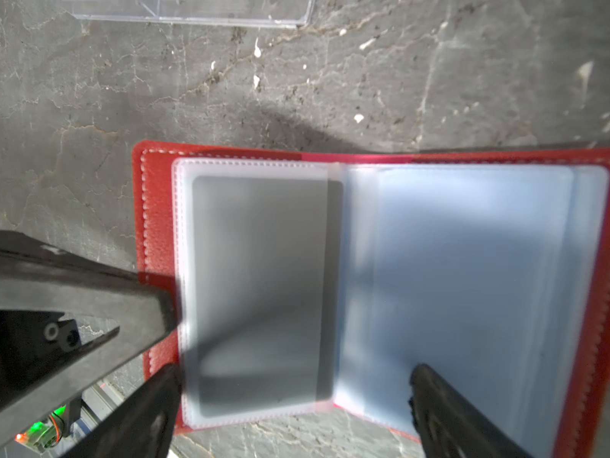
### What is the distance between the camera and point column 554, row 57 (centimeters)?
~8.0 centimeters

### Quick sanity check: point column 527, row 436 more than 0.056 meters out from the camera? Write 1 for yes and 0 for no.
1

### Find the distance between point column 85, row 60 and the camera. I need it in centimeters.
~18.3 centimeters

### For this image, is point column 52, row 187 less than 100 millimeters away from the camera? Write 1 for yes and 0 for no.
0

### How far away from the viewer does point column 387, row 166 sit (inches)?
~3.8 inches

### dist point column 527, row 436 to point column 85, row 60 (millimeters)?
~308 millimeters

